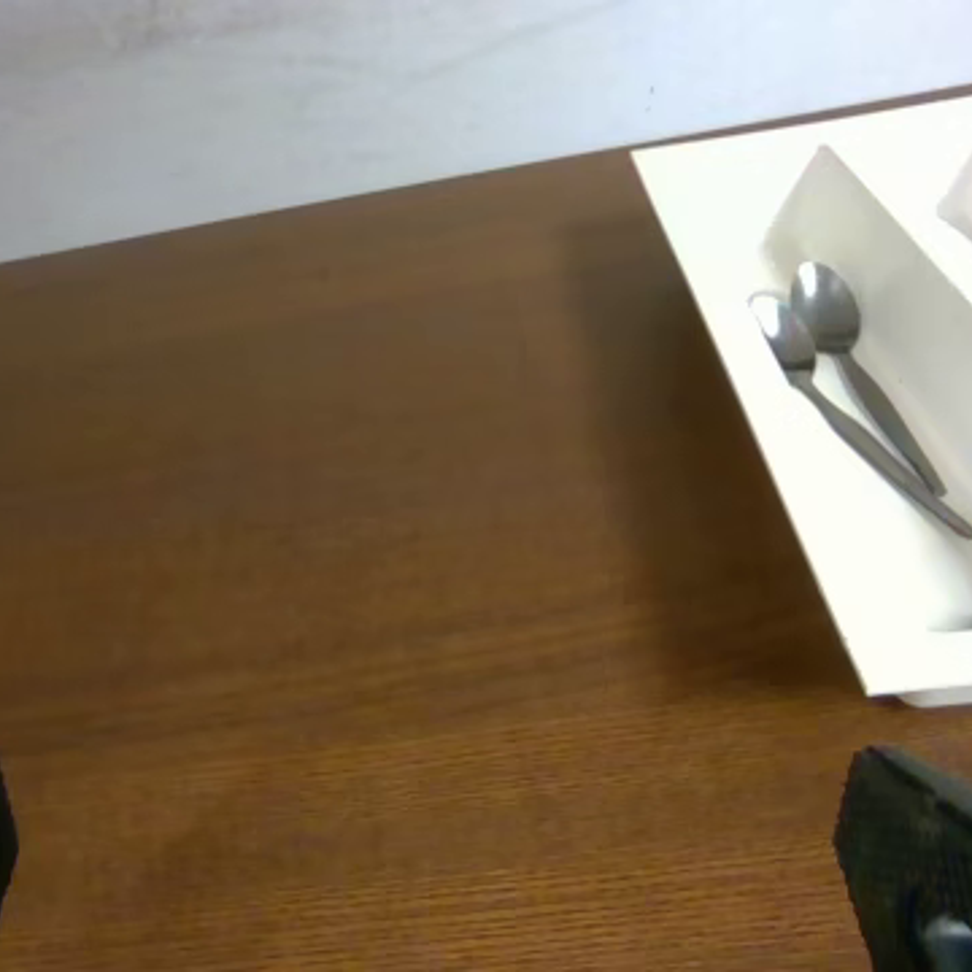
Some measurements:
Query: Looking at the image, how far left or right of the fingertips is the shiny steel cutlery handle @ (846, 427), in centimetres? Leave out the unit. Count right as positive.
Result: 16.0
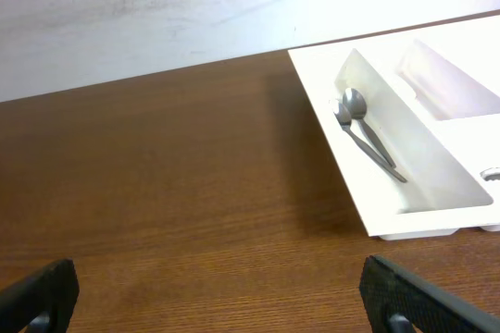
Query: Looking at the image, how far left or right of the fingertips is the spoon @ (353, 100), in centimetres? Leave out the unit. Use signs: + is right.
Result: 16.3
